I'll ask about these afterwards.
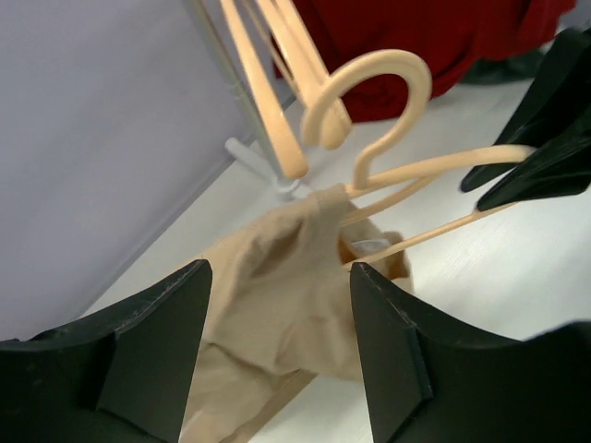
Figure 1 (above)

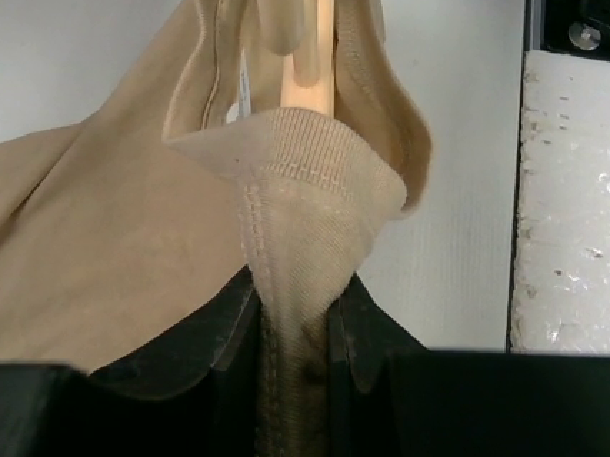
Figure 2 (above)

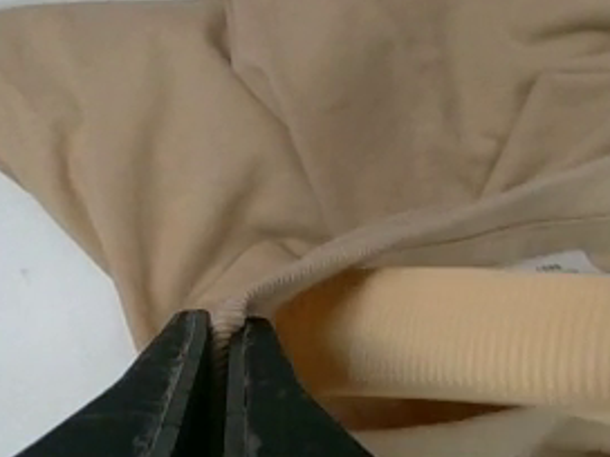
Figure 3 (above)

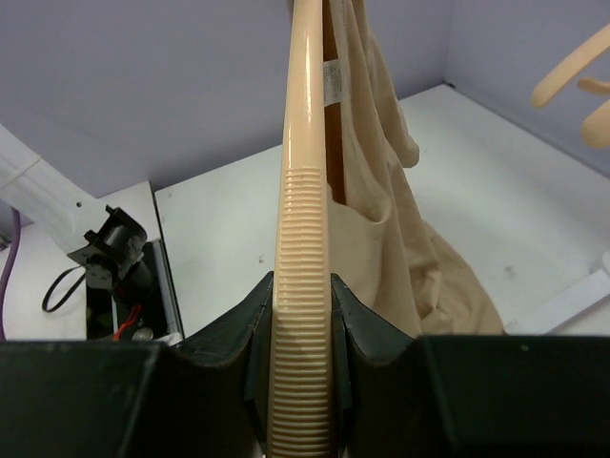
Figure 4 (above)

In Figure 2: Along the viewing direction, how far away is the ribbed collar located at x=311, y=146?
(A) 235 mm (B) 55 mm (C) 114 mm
C
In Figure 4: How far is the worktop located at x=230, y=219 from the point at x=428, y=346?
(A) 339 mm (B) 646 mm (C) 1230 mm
B
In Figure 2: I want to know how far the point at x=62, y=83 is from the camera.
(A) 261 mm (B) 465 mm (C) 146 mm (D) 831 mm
B
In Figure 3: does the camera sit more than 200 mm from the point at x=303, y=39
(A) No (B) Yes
B
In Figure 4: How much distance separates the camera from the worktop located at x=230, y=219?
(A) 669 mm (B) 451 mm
A
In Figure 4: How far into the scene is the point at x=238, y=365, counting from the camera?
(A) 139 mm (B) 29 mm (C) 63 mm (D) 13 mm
C
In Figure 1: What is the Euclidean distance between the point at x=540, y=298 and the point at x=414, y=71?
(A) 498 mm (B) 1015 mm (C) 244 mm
A
